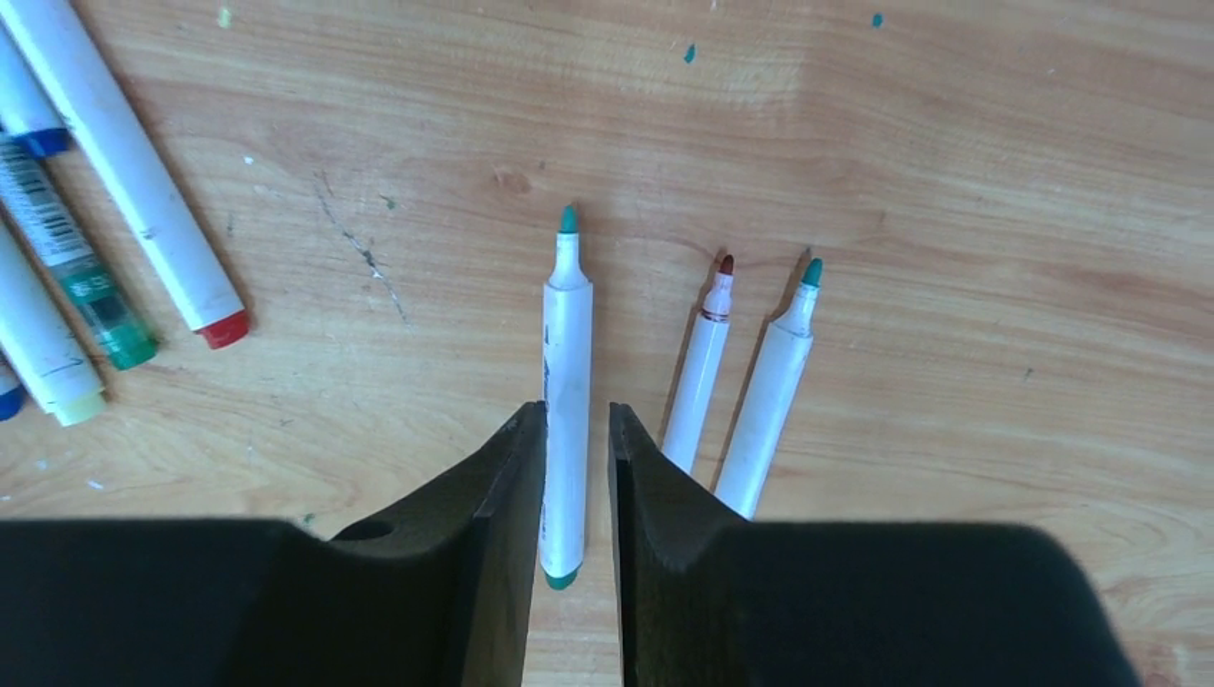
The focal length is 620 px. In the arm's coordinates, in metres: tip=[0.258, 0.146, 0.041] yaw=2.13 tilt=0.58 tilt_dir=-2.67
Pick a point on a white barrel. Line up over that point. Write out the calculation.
White barrel: at (39, 344)
Spot straight below the gripper: (576, 395)
Offset right in the picture ~ -0.133 m
Offset up in the picture ~ 0.017 m
Picture right, in the arm's axes = (cos(yaw), sin(yaw)) = (cos(2.13), sin(2.13)) = (-0.531, 0.848)
Picture up, in the arm's axes = (-sin(yaw), cos(yaw)) = (-0.848, -0.531)
Move = offset right * picture right + offset up * picture up = -0.133 * (-0.531, 0.848) + 0.017 * (-0.848, -0.531) = (0.056, -0.122) m
Target = tip + move = (0.258, 0.146) + (0.056, -0.122) = (0.314, 0.024) m
Distance to move = sqrt(0.056**2 + (-0.122)**2) = 0.134 m
Lined up to begin with (within 0.02 m)? 0.134 >= 0.02, so no
